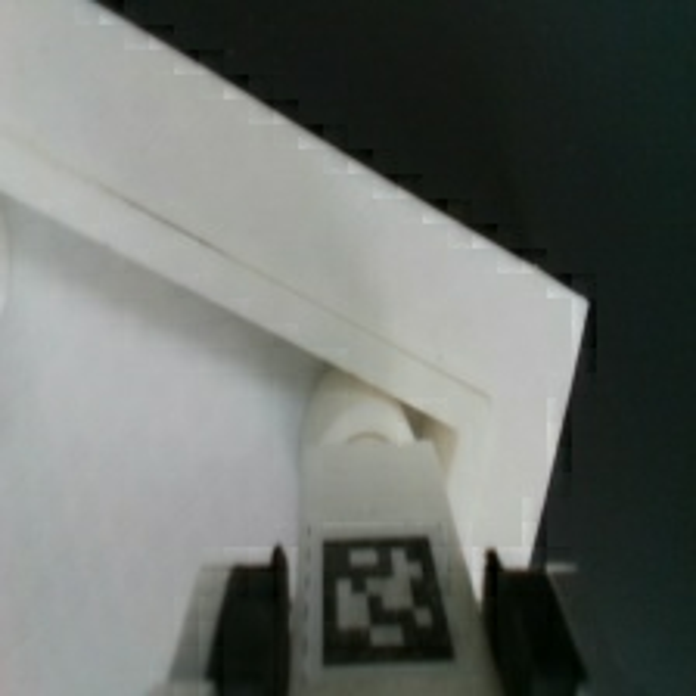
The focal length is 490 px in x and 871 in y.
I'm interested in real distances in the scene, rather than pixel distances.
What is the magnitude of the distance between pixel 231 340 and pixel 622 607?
143 mm

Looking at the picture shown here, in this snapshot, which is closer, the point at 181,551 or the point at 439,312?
the point at 439,312

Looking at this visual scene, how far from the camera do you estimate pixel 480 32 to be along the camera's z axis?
13.9 centimetres

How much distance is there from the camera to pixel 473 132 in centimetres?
14.3

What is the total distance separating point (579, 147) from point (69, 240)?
0.146 metres

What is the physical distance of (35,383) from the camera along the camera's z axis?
13.7cm

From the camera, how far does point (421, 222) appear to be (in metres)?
0.115

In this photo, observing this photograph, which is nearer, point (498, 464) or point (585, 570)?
point (498, 464)

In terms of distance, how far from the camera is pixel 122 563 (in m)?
0.147

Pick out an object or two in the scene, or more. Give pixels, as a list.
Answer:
- leg (383, 576)

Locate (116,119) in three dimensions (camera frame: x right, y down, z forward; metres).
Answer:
(-0.050, -0.027, 0.105)

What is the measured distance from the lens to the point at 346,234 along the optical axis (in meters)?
0.113

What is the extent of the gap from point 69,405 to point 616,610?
0.591ft

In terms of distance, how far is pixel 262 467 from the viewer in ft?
0.484

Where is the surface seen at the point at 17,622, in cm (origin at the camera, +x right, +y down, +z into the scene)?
(-10.0, 4.7, 14.6)

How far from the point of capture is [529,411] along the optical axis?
4.94 inches

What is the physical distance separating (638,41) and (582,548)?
9.2 centimetres

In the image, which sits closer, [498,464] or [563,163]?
[498,464]
